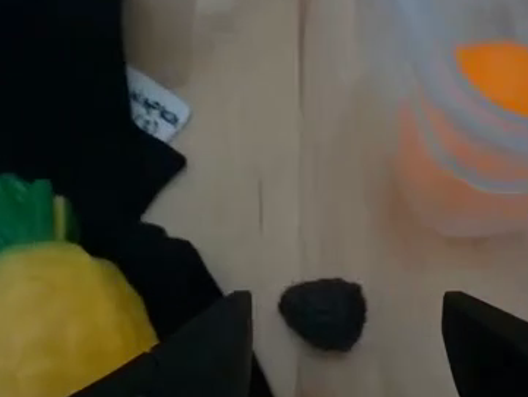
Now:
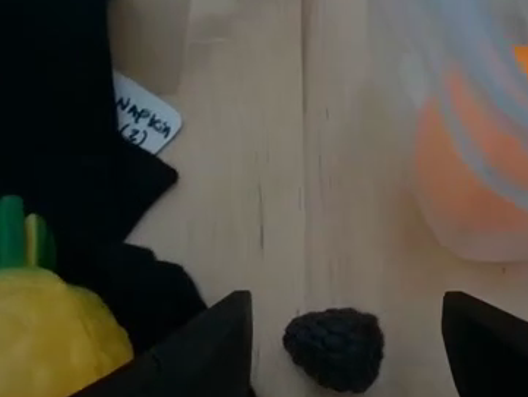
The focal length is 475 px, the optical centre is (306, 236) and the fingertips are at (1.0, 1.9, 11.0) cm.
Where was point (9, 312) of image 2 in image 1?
[43, 279]
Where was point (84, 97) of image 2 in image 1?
[101, 91]
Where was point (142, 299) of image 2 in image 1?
[155, 270]
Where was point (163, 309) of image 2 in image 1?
[173, 279]
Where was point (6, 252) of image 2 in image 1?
[39, 228]
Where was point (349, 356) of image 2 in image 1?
[336, 320]
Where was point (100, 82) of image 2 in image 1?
[114, 77]
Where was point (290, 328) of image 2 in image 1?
[285, 296]
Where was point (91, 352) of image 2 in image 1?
[113, 314]
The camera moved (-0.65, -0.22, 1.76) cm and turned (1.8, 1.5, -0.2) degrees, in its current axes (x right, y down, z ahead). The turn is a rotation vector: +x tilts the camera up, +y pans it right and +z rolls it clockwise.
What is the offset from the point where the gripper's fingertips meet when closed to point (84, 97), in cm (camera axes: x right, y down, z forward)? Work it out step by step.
Same point in image 1: (101, 91)
Lens distortion: small
Corrected for the turn = (101, 91) rotated by (-1.8, -1.5, 0.2) degrees = (89, 105)
Disparity in y = 105 - 97 = 8 px, too small to triangulate
Estimated depth: about 16.2 cm
Right of the camera = (x - centre x) * depth / focal length = (84 - 306) * 16.2 / 475 = -7.6 cm
Down from the camera = (y - centre y) * depth / focal length = (97 - 236) * 16.2 / 475 = -4.7 cm
Offset = (right, down, depth) - fingertips = (-7.6, -4.7, 16.2) - (1.0, 1.9, 11.0) = (-8.6, -6.6, 5.2) cm
Would the fingertips close on that exact spot? no
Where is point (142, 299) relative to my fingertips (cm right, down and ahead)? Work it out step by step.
Same point in image 1: (155, 270)
Lens distortion: small
Corrected for the turn = (155, 270) rotated by (-1.8, -1.5, 0.2) degrees = (141, 285)
Disparity in y = 285 - 299 = -14 px
Pixels from centre = 285 - 236 = 49 px
Depth = (focal length * move down - pixels from centre * move ahead) / disparity = (475 * (-0.22) - 49 * 1.76) / (-14) = (-104.5 - 86.24) / (-14) = -190.74 / (-14) = 13.6 cm
Right of the camera = (x - centre x) * depth / focal length = (142 - 306) * 13.6 / 475 = -4.7 cm
Down from the camera = (y - centre y) * depth / focal length = (299 - 236) * 13.6 / 475 = 1.8 cm
Offset = (right, down, depth) - fingertips = (-4.7, 1.8, 13.6) - (1.0, 1.9, 11.0) = (-5.7, -0.1, 2.6) cm
Would the fingertips close on that exact spot? no
